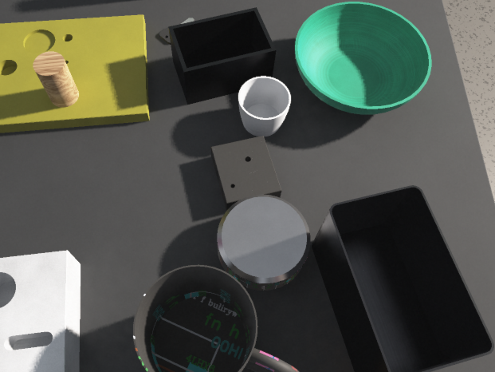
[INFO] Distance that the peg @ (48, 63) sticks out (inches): 2
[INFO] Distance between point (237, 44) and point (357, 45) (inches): 6
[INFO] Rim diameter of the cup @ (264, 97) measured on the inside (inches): 2
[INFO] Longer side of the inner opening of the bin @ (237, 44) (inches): 4
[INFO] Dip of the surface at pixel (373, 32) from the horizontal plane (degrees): 48
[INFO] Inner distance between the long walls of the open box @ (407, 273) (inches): 3
